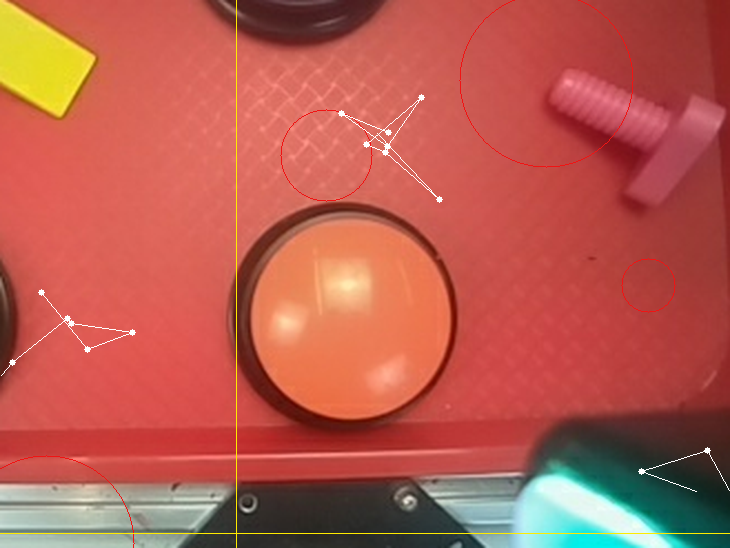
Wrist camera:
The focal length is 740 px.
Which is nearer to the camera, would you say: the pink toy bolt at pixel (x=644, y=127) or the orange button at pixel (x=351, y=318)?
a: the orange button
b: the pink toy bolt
a

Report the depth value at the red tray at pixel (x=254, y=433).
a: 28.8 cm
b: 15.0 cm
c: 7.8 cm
a

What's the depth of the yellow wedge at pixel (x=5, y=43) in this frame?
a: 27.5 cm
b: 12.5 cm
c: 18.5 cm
a

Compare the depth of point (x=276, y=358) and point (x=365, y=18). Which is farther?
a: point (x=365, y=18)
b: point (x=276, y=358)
a

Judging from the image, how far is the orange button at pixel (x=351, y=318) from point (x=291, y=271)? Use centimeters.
2.7 cm

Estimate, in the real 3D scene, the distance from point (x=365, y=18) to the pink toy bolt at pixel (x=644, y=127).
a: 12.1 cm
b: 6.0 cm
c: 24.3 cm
a

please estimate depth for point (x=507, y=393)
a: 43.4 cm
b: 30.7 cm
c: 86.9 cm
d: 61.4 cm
b

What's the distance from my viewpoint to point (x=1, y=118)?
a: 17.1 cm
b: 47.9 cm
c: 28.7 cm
c

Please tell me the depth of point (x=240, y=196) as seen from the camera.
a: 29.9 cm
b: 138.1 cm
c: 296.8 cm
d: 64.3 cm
a

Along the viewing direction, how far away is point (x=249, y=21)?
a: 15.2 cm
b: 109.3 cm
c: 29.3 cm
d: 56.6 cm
c

